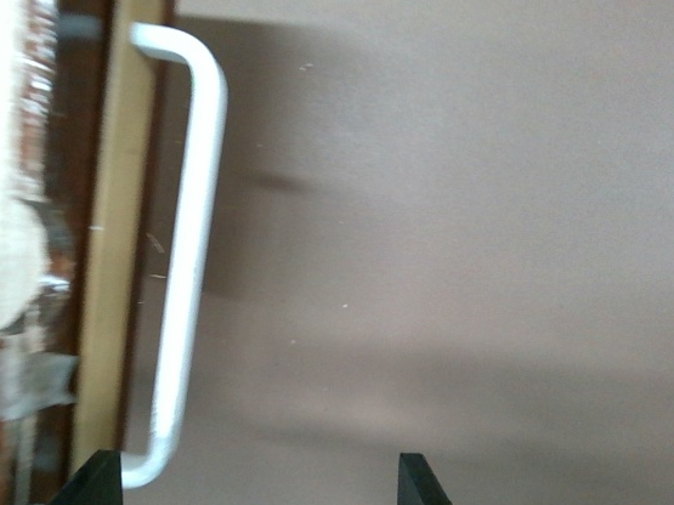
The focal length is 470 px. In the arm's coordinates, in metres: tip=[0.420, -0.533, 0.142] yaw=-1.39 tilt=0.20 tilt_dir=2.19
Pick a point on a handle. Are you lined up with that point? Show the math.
Handle: pixel (163, 43)
Where the gripper would land: (316, 342)
Error right in the picture: about -0.030 m
Error up in the picture: about 0.143 m
Picture right, in the arm's axes = (cos(yaw), sin(yaw)) = (cos(-1.39), sin(-1.39)) = (0.180, -0.984)
Picture up, in the arm's axes = (-sin(yaw), cos(yaw)) = (0.984, 0.180)
Move = error right * picture right + error up * picture up = -0.030 * (0.180, -0.984) + 0.143 * (0.984, 0.180) = (0.135, 0.055) m
New position = tip + move = (0.420, -0.533) + (0.135, 0.055) = (0.555, -0.478) m
Length of the move = sqrt(0.135^2 + 0.055^2) = 0.146 m
Lined up (within 0.02 m)? 0.146 >= 0.02, so no
